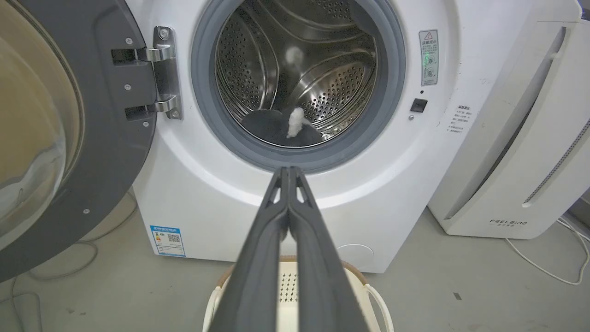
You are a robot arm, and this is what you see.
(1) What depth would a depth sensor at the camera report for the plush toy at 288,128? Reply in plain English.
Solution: Somewhere near 50.7 centimetres.
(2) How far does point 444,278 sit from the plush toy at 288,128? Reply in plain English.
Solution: roughly 63.4 centimetres
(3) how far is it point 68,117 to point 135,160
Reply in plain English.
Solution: They're about 10.8 centimetres apart.
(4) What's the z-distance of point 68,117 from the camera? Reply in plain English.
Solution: Somewhere near 25.0 centimetres.
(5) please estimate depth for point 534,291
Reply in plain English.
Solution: Estimated at 62.9 centimetres.
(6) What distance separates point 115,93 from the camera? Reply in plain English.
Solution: It's about 28.7 centimetres away.
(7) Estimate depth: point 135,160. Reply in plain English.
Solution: Its depth is about 34.3 centimetres.
